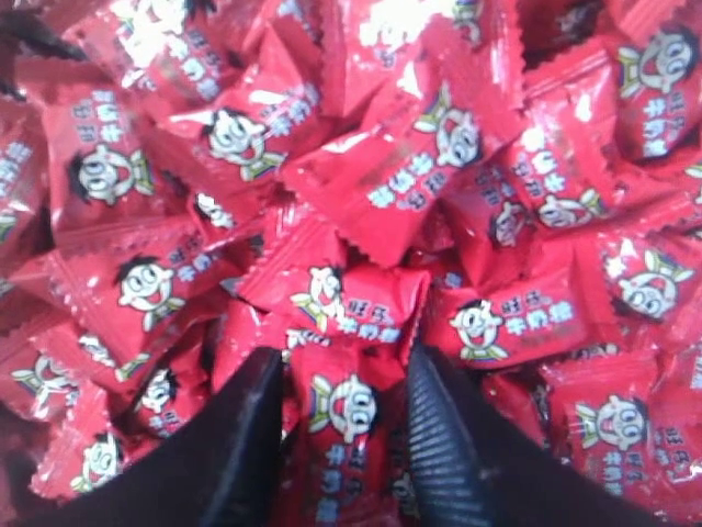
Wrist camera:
Prompt: Does pixel x=267, y=216 lie farther from the camera than pixel x=453, y=391? Write 1 for yes and 0 for no.
Response: 1

Prompt: Does pixel x=523, y=242 lie farther from the camera than pixel x=672, y=67? Write 1 for yes and 0 for no.
Response: 1

Prompt: From pixel x=523, y=242, how far is pixel x=158, y=33 (cm)?
Response: 9.7

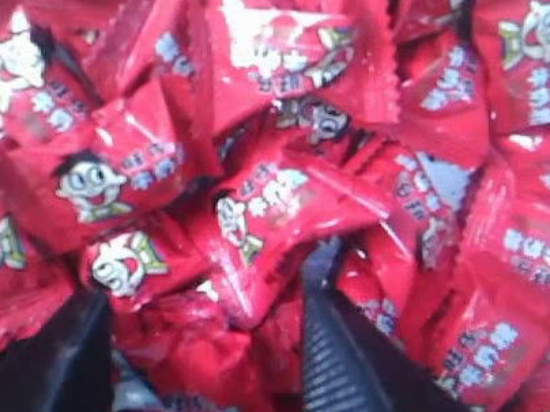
Prompt: Does pixel x=248, y=382 lie farther from the camera than pixel x=526, y=186? Write 1 for yes and 0 for no.
Response: 0

Prompt: Does pixel x=277, y=87 lie farther from the camera than pixel x=391, y=358? Write 1 for yes and 0 for no.
Response: 1

Prompt: From pixel x=146, y=306, how far is pixel x=391, y=358 (cm)?
Response: 6.1

